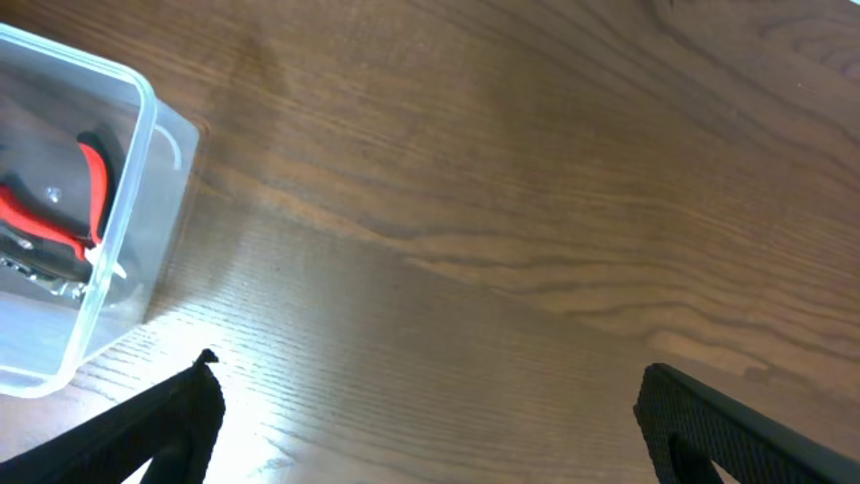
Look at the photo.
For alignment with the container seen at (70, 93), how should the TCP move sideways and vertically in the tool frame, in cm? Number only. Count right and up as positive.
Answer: -26.1, 3.8
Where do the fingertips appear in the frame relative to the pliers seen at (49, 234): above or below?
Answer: below
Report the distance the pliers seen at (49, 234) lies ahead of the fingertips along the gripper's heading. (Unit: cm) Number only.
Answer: 21.0
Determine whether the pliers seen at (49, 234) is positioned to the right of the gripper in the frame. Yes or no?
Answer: no
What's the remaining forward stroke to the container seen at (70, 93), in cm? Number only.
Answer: 25.7
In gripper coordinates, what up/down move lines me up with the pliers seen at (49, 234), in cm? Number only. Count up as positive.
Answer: -5.4
